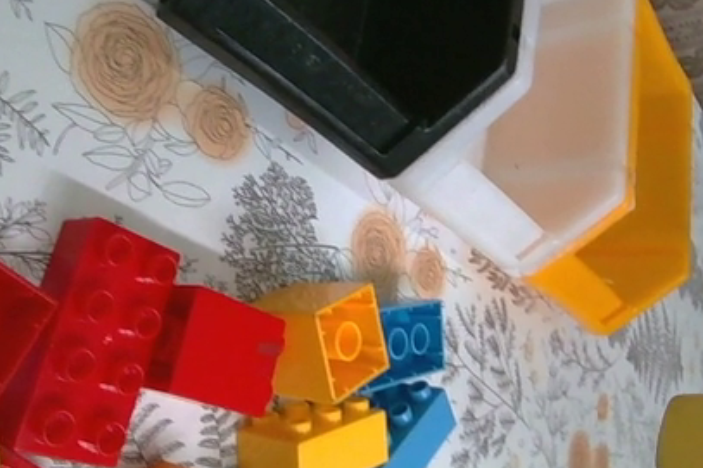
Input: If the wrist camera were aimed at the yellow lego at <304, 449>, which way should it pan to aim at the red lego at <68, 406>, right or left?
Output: left
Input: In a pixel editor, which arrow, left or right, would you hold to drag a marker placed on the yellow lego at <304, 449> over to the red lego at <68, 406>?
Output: left
